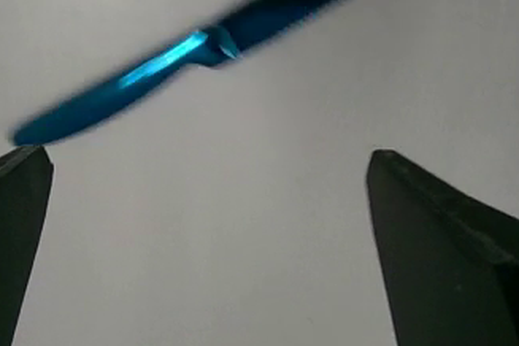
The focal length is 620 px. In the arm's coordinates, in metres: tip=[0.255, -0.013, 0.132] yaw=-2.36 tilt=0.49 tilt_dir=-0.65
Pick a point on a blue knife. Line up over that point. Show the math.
Blue knife: pixel (216, 43)
Where the gripper would land: (239, 24)
Gap right in the picture ≈ -0.010 m
Gap up in the picture ≈ -0.009 m
Picture right, in the arm's axes = (cos(yaw), sin(yaw)) = (cos(-2.36), sin(-2.36)) = (-0.710, -0.704)
Picture up, in the arm's axes = (-sin(yaw), cos(yaw)) = (0.704, -0.710)
Move = gap right * picture right + gap up * picture up = -0.010 * (-0.710, -0.704) + (-0.009) * (0.704, -0.710) = (0.001, 0.013) m
Goal = tip + move = (0.255, -0.013) + (0.001, 0.013) = (0.256, 0.000) m
Length of the move = sqrt(0.001^2 + 0.013^2) = 0.013 m
Lined up to begin with (within 0.02 m)? 0.013 < 0.02, so yes
